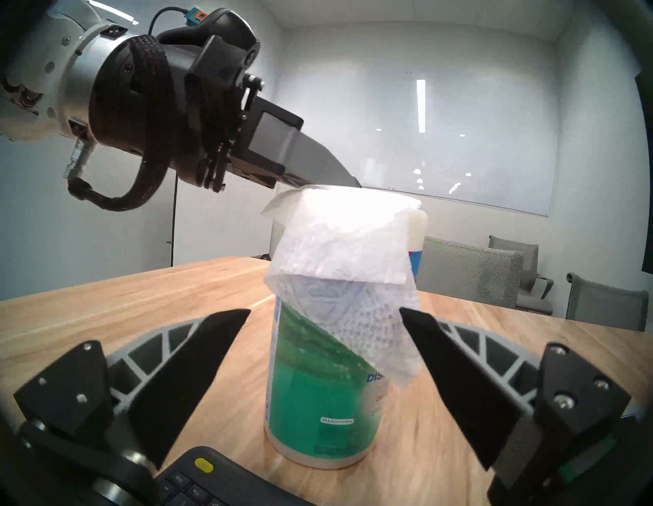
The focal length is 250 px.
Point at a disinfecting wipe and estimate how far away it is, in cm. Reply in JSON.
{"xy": [339, 254], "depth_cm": 12.7}
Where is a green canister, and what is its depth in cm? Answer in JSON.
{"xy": [317, 389], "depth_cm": 15.9}
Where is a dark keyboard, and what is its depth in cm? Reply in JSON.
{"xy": [198, 474], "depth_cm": 13.4}
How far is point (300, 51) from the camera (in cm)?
266.0
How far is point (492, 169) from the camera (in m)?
2.090
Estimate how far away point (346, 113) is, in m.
2.534
